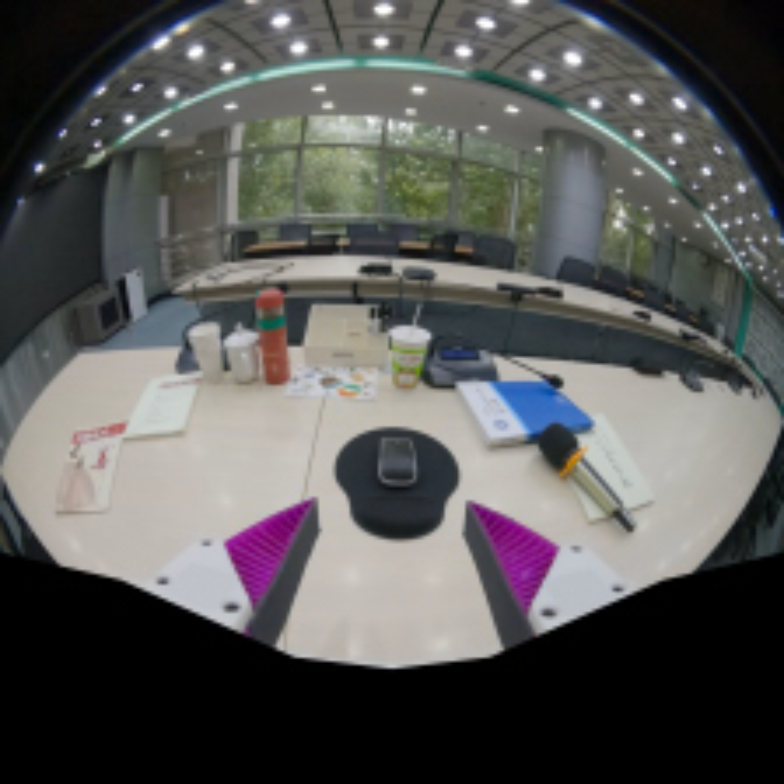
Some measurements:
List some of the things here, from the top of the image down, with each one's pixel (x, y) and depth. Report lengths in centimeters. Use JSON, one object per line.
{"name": "red bottle", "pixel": [271, 316], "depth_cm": 62.1}
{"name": "beige box", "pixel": [334, 334], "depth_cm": 80.9}
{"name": "white cup", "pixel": [204, 341], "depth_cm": 61.9}
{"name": "white cup", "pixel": [407, 341], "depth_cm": 64.4}
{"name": "white cup", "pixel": [243, 348], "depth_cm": 63.9}
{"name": "sticker sheet", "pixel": [313, 383], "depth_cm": 72.4}
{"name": "blue folder", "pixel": [537, 404], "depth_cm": 66.9}
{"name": "white paper booklet", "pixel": [162, 407], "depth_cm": 56.8}
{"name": "black microphone", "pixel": [558, 446], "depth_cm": 49.9}
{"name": "white paper booklet", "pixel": [603, 446], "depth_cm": 56.3}
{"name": "computer mouse", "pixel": [397, 456], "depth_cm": 50.5}
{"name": "black mouse pad", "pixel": [383, 512], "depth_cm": 42.4}

